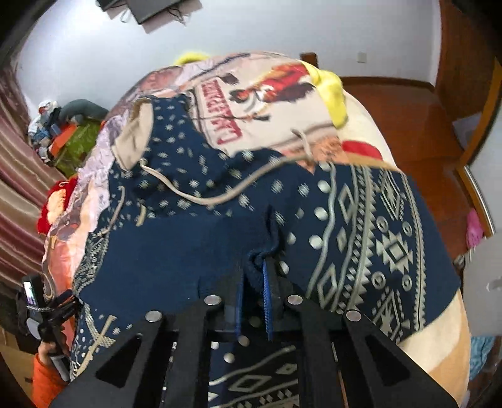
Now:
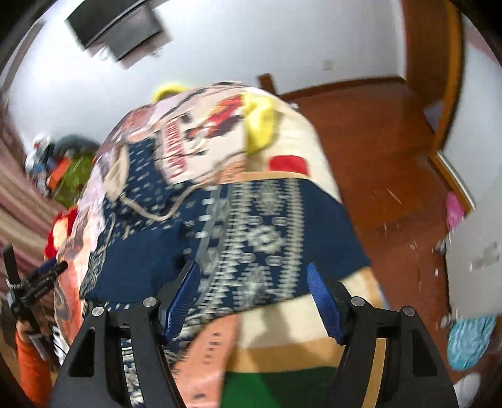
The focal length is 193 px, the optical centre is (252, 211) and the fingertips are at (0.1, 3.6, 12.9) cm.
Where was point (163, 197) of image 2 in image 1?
[210, 169]
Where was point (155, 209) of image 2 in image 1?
[195, 185]
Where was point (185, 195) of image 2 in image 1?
[263, 171]
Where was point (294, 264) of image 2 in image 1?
[422, 286]
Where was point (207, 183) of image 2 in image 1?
[299, 158]
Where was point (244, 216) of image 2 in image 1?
[371, 217]
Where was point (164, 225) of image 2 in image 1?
[216, 212]
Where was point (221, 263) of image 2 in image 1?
[348, 289]
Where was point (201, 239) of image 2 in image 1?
[322, 250]
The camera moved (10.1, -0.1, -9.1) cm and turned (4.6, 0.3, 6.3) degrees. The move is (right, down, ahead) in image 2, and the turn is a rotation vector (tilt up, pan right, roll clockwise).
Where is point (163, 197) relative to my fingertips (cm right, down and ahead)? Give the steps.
In image 1: (210, 169)
Lens distortion: too large to triangulate
Depth ≈ 30.1 cm
Right of the camera ≈ -15.0 cm
Down from the camera ≈ -2.5 cm
From the fingertips = (right, down, depth) − fingertips = (-15.0, -2.5, 30.1) − (0.1, 3.6, 12.9) = (-15.1, -6.1, 17.2) cm
Between the fingers? no
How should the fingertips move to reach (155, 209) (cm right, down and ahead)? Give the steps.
In image 1: (195, 185)
Lens distortion: too large to triangulate
Depth ≈ 31.0 cm
Right of the camera ≈ -17.2 cm
Down from the camera ≈ -0.5 cm
From the fingertips = (right, down, depth) − fingertips = (-17.2, -0.5, 31.0) − (0.1, 3.6, 12.9) = (-17.3, -4.1, 18.1) cm
Between the fingers? no
